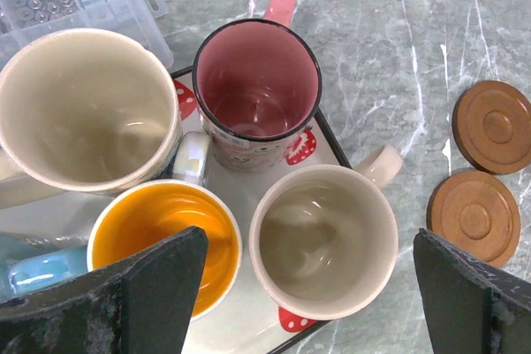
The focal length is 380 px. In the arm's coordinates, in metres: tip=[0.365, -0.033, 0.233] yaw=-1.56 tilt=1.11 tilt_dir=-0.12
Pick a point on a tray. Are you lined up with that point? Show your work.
Tray: at (239, 336)
Where the gripper would land if it went straight down: (259, 253)
Offset right in the image ≈ -0.014 m
Offset up in the image ≈ -0.073 m
Image right, in the arm's axes = (cos(yaw), sin(yaw)) = (cos(-1.56), sin(-1.56)) = (0.011, -1.000)
Image up, in the arm's axes = (-sin(yaw), cos(yaw)) = (1.000, 0.011)
Move = offset right × image right + offset up × image up = -0.014 × (0.011, -1.000) + (-0.073) × (1.000, 0.011) = (-0.073, 0.013) m
Goal = tip + move = (0.365, -0.033) + (-0.073, 0.013) = (0.292, -0.020) m
Distance to move = √((-0.073)² + 0.013²) = 0.074 m
Lined up (within 0.02 m)? 0.074 ≥ 0.02, so no
